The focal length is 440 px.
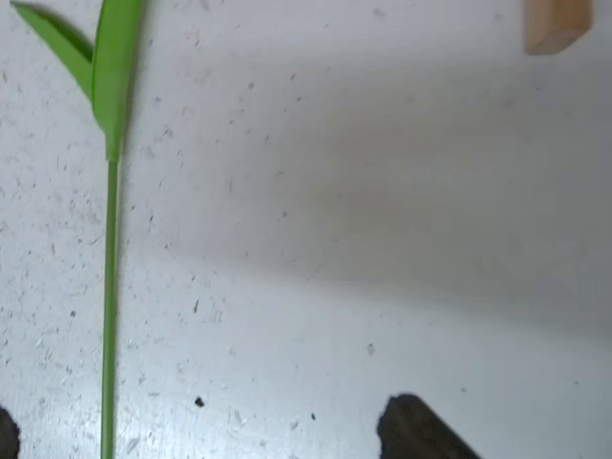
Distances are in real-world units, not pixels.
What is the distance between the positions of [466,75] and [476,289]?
84 millimetres

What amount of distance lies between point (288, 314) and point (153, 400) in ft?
0.25

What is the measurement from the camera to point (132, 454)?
208 millimetres

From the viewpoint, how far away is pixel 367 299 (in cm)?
20.7

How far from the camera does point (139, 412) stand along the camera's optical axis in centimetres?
20.9

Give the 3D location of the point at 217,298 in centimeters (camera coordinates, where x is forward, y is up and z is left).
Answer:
(20.9, -3.0, 4.3)

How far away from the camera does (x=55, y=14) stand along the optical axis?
214mm

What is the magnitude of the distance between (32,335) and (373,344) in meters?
0.17

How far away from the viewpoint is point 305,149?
20.9 centimetres

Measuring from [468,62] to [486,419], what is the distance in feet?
0.44

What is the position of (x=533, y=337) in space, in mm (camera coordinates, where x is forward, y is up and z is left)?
(205, -37, -83)

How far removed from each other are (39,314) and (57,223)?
0.150 ft

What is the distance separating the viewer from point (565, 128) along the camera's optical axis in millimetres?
205

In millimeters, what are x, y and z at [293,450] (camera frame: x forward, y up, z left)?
(206, -88, 8)

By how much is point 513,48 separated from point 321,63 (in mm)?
77

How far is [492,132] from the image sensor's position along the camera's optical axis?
8.12 inches

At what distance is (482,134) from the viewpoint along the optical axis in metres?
0.21

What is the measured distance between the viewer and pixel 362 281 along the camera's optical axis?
0.679ft
